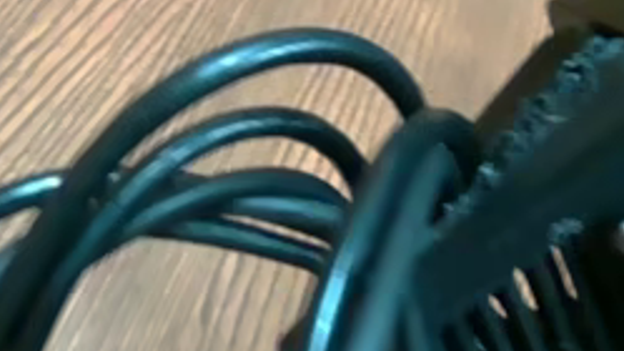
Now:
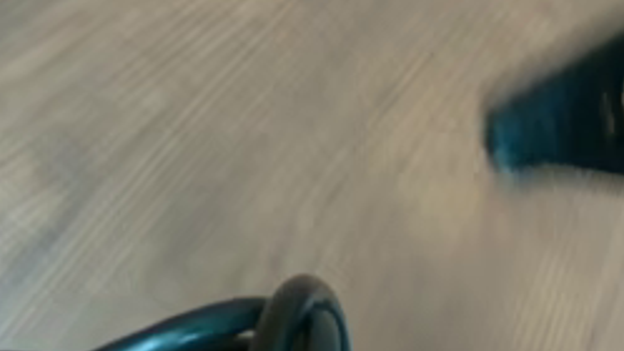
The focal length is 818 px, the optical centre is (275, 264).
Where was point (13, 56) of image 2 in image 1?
out of view
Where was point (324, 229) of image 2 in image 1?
[249, 271]
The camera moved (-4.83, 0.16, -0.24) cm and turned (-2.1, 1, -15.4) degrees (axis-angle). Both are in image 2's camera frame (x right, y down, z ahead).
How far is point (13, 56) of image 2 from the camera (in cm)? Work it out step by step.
Match in image 1: out of view, so can't triangulate
Estimated depth ≈ 39.4 cm
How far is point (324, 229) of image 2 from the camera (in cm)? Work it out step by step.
Match in image 1: (249, 271)
Lens distortion: small
With the camera's turn undone = (249, 271) rotated by (2.1, -1, 15.4) degrees = (238, 232)
Parallax in x = 238 - 324 = -86 px
Pixels from centre = 238 - 275 = -37 px
Depth = (focal length × move right - pixels from centre × move ahead) / parallax = (818 × (-4.83) - (-37) × (-0.24)) / (-86) = (-3950.94 - 8.88) / (-86) = -3959.82 / (-86) = 46.0 cm
